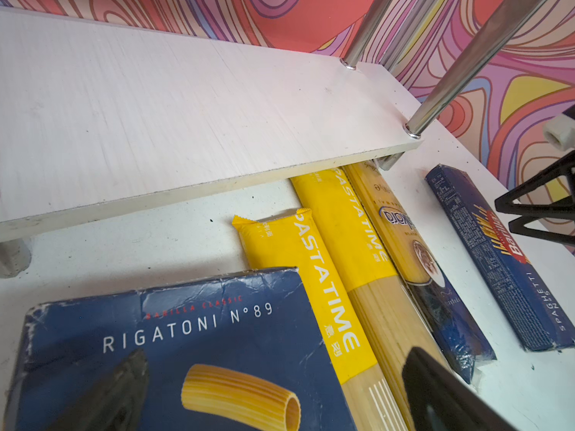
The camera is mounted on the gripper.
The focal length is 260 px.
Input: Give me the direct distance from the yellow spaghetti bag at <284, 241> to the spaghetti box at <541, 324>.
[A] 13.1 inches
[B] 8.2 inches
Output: A
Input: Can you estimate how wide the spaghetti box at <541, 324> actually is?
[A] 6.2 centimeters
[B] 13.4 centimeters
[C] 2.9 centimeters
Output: A
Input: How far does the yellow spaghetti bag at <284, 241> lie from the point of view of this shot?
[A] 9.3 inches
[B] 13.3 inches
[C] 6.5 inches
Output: A
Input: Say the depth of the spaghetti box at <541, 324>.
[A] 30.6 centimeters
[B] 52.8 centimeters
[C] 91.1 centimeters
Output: A
